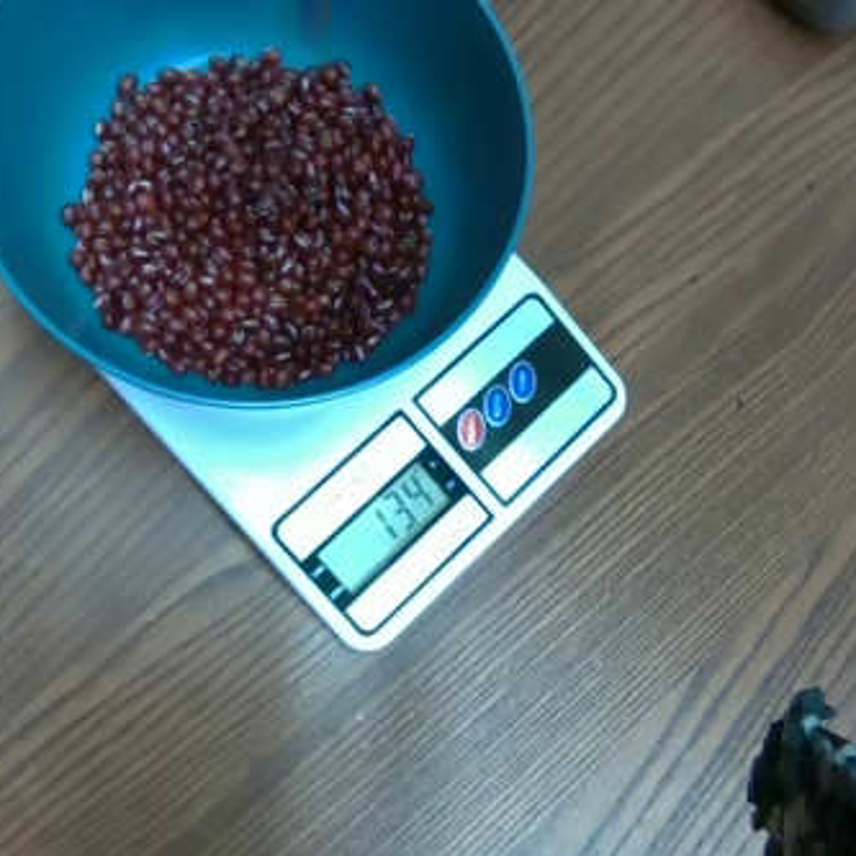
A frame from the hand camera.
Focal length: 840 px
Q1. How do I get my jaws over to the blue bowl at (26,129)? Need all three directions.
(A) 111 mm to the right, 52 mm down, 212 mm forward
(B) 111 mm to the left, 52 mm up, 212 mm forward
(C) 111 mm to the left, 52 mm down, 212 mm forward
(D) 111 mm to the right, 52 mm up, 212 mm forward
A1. B

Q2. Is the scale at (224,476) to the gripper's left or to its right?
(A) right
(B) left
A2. B

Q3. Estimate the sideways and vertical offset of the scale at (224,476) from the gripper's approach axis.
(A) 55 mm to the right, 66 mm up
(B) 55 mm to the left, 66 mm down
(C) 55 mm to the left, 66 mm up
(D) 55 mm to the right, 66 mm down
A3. B

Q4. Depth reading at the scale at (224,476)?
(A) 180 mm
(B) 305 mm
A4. B

